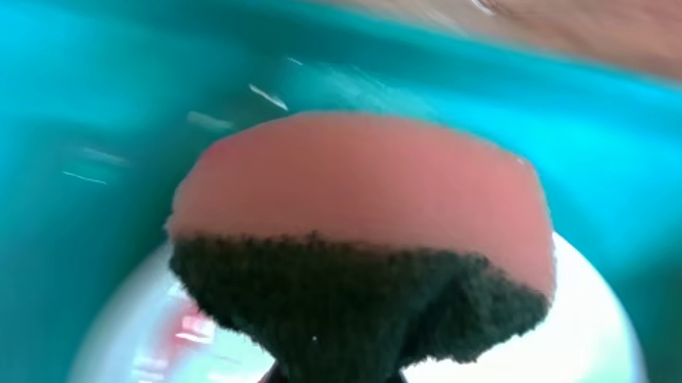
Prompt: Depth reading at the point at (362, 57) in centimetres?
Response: 14.7

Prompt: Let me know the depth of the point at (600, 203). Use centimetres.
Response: 16.3

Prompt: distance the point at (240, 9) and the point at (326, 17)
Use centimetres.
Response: 2.7

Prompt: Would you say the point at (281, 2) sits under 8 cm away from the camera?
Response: No

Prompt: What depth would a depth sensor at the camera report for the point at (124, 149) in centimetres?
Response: 14.7

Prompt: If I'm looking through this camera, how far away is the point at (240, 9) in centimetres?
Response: 14.1

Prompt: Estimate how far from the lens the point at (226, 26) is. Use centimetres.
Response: 14.2

